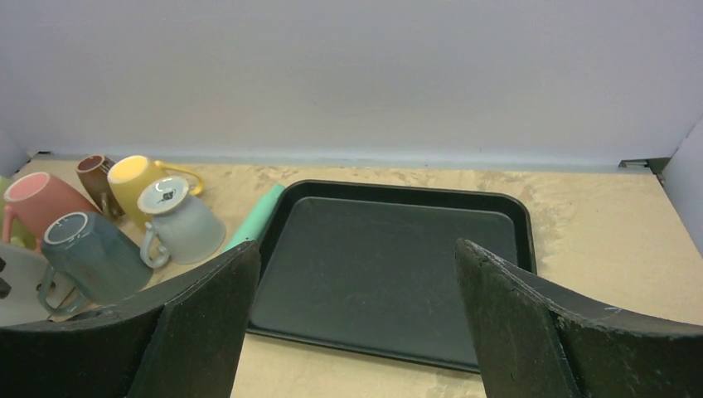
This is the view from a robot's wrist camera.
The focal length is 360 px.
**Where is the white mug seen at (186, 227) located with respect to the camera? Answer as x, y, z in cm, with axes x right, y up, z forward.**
(-22.0, -3.0, 46.1)

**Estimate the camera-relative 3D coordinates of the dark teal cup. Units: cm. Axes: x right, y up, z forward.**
(-30.5, -5.6, 40.7)

